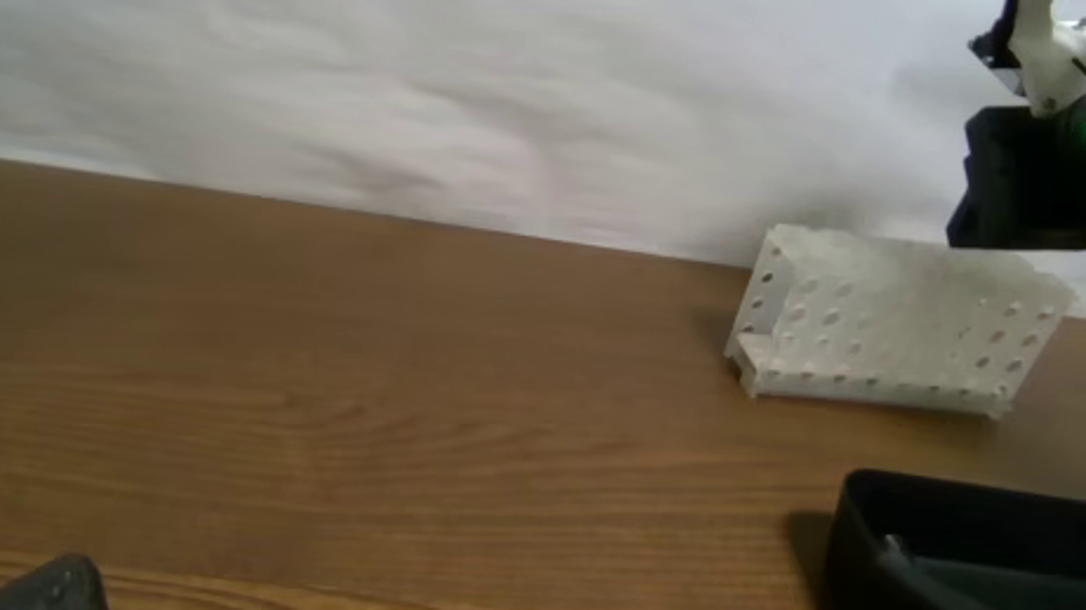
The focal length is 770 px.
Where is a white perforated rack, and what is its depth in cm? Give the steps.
Location: (889, 321)
Edge pixels: (743, 306), (1045, 342)
Apparent size = sqrt((1045 - 743)**2 + (342 - 306)**2) = 304 px
Real size ~ 18.1 cm
Depth = focal length * real size / apparent size = 770 * 18.1 / 304 = 45.8 cm
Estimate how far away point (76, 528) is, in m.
0.32
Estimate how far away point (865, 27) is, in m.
0.55
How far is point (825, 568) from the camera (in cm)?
35.6
